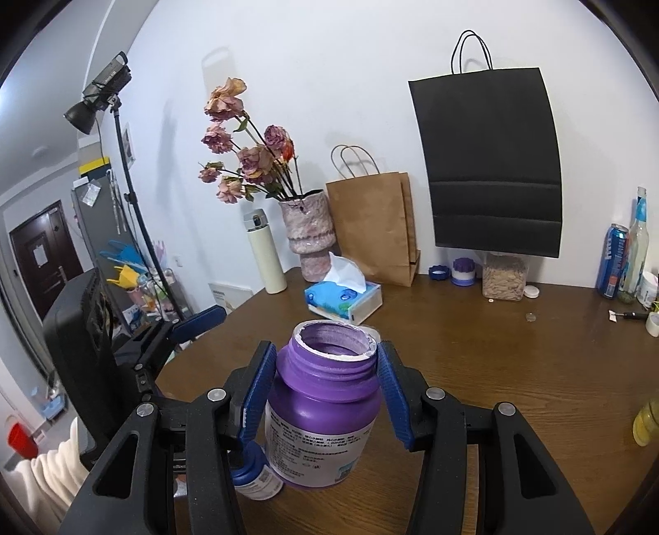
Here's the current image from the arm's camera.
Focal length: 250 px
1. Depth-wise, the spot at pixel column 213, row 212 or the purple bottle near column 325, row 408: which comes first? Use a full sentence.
Between the spot at pixel column 213, row 212 and the purple bottle near column 325, row 408, the one more in the foreground is the purple bottle near column 325, row 408.
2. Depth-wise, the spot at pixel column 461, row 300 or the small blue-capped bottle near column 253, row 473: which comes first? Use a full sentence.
Between the spot at pixel column 461, row 300 and the small blue-capped bottle near column 253, row 473, the one more in the foreground is the small blue-capped bottle near column 253, row 473.
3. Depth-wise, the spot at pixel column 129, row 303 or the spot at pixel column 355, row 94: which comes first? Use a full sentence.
Between the spot at pixel column 129, row 303 and the spot at pixel column 355, row 94, the one more in the foreground is the spot at pixel column 355, row 94.
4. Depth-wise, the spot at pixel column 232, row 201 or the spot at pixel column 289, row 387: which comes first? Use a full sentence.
Between the spot at pixel column 232, row 201 and the spot at pixel column 289, row 387, the one more in the foreground is the spot at pixel column 289, row 387.
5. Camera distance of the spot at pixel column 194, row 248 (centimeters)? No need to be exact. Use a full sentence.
From the viewpoint of this photo, the spot at pixel column 194, row 248 is 130 cm away.
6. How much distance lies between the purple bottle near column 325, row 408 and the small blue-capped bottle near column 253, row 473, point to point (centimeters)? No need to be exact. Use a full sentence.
The distance from the purple bottle near column 325, row 408 to the small blue-capped bottle near column 253, row 473 is 19 cm.
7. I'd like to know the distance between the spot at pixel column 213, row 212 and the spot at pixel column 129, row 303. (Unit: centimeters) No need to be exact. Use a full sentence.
The actual distance between the spot at pixel column 213, row 212 and the spot at pixel column 129, row 303 is close to 199 cm.
